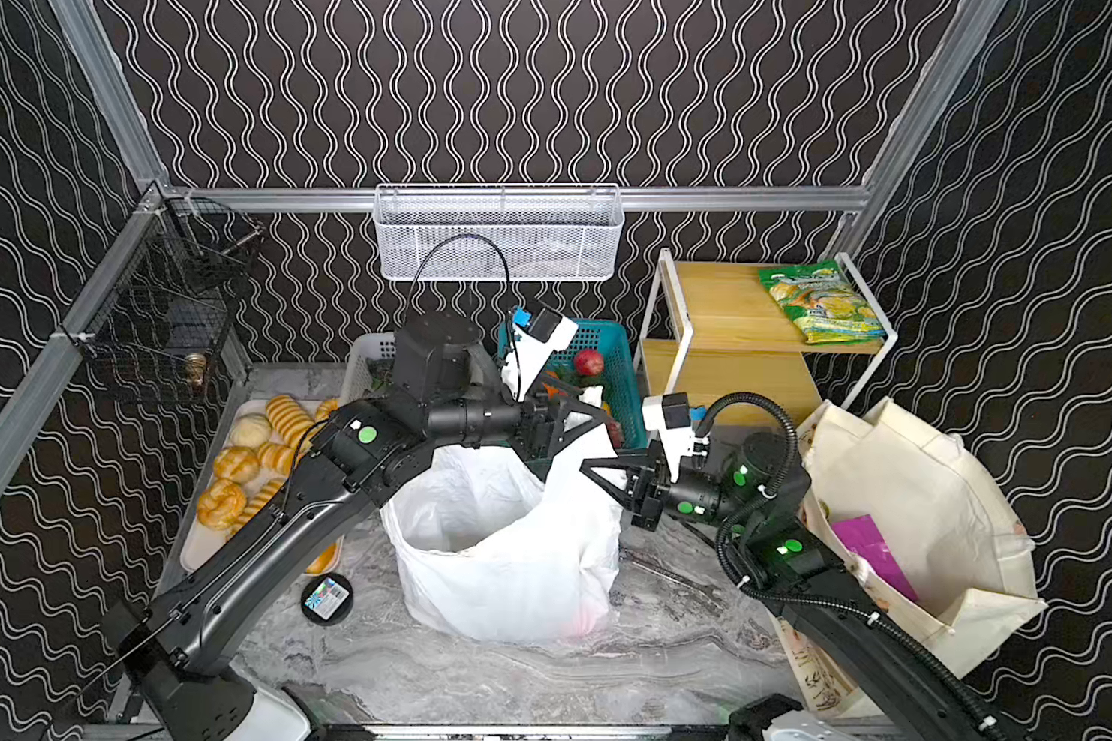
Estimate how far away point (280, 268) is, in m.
1.08
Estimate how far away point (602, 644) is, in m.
0.86
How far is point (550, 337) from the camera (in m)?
0.52
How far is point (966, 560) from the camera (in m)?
0.70
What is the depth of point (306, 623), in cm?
87.6
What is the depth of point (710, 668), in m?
0.84
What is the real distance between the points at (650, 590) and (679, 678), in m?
0.14
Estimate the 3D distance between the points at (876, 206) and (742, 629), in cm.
73.6
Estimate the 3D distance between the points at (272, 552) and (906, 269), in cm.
101.6
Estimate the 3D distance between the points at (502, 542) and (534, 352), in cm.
26.8
